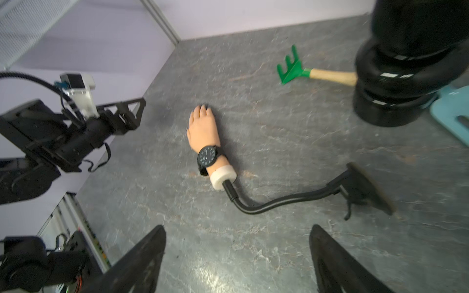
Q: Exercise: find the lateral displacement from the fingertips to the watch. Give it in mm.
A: Should be 52 mm to the left.
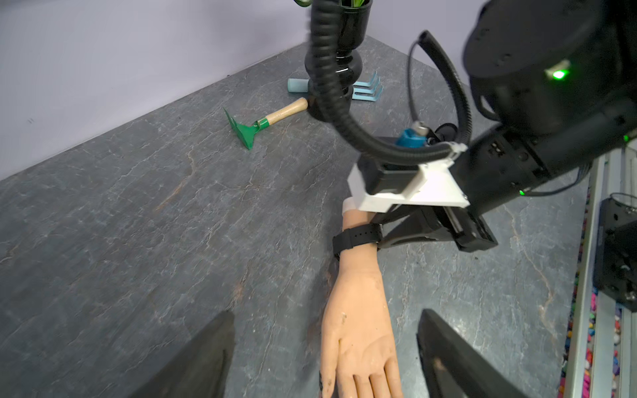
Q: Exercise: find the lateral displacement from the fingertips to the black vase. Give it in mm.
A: Should be 49 mm to the right.
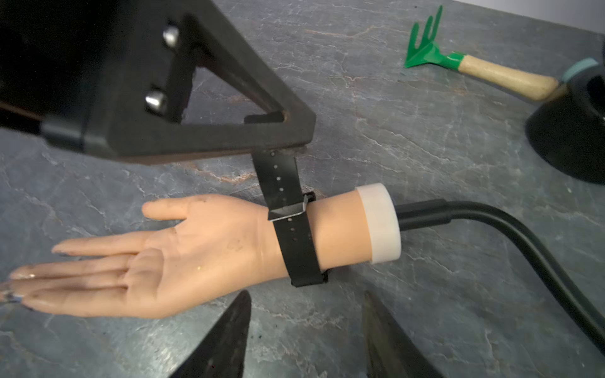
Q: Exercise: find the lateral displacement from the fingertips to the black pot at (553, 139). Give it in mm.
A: Should be 223 mm to the right.
